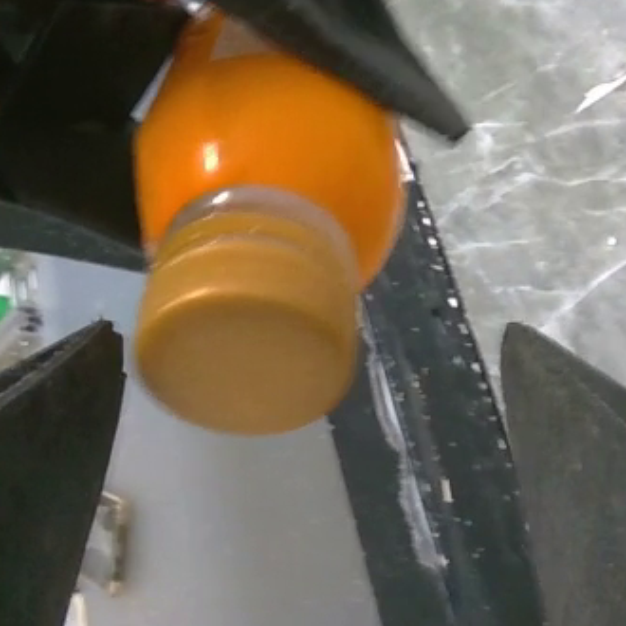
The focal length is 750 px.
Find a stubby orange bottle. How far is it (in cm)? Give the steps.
Position in the image: (268, 164)
Edges: (192, 420), (305, 64)
Size in the image = √((305 − 192)² + (420 − 64)²) = 374 px
Physical size ≈ 7.4 cm
Distance from the camera = focal length × physical size ÷ size in the image = 750 × 7.4 ÷ 374 = 14.8 cm
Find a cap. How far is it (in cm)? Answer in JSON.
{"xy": [245, 332], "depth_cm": 12.4}
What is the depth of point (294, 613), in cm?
46.5
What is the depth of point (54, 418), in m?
0.11
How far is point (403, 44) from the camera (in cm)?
17.0
